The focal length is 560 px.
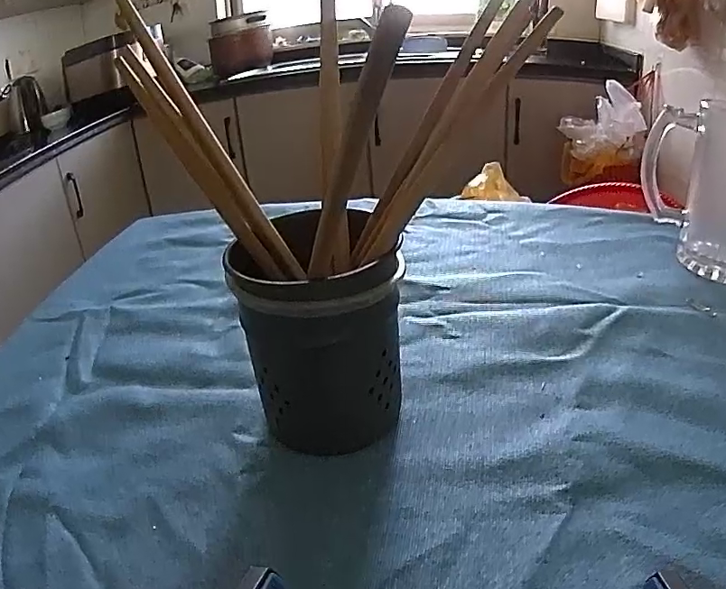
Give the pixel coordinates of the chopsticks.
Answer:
[328, 129]

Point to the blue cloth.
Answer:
[517,481]

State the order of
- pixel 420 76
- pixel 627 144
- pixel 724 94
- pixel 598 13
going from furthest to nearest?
pixel 598 13 → pixel 420 76 → pixel 627 144 → pixel 724 94

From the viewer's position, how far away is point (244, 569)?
0.214 meters

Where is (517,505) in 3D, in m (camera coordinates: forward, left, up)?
(0.229, -0.069, -0.094)

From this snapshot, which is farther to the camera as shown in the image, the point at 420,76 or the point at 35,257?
the point at 420,76

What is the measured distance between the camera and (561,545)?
0.206 m

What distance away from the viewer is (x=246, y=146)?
155.5cm

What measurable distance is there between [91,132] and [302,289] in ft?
4.781

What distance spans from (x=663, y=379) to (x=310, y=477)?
0.214m

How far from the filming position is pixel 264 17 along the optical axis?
172.1 cm

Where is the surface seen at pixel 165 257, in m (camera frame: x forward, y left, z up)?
(0.530, 0.196, 0.044)

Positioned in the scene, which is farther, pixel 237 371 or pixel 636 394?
pixel 237 371

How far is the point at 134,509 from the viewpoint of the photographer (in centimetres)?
25.1

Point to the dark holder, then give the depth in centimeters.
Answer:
[323, 363], 24.4 centimeters

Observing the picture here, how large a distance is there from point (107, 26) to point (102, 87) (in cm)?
69.2

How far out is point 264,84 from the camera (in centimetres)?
146.2

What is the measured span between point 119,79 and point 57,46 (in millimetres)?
676

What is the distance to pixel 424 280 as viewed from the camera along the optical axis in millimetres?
422

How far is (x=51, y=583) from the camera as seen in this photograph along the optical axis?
0.699ft
